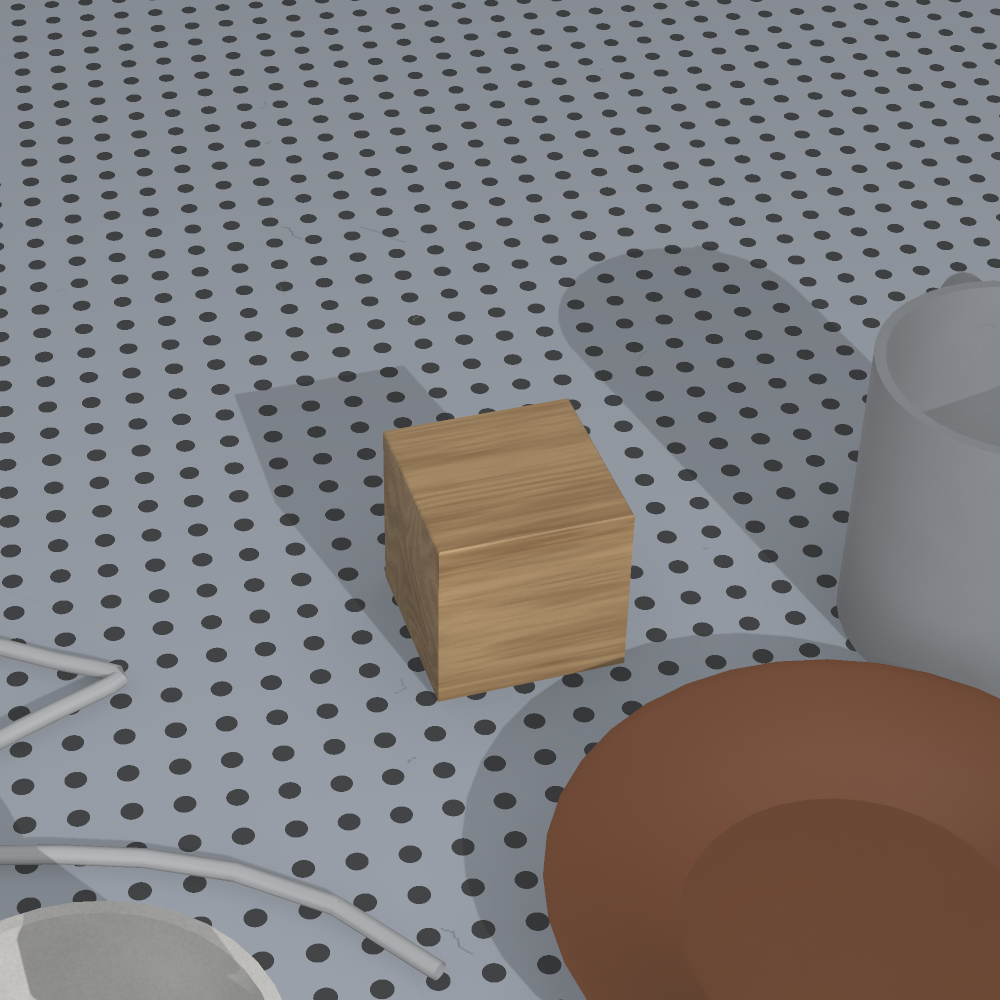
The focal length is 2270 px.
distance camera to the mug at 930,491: 570 mm
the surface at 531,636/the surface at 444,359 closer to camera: The surface at 531,636
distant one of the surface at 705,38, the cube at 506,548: The surface at 705,38
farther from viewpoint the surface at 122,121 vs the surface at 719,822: The surface at 122,121
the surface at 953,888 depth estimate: 552 mm
